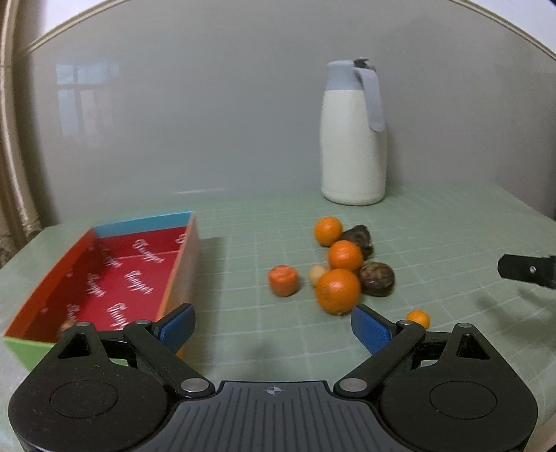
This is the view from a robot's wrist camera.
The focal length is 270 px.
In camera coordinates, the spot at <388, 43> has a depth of 469 mm.
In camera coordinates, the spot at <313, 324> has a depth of 233 mm.
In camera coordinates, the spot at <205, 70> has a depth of 481 mm.
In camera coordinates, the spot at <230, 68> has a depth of 485 mm.
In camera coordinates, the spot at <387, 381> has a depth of 63 mm.
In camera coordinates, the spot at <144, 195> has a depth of 577 mm.
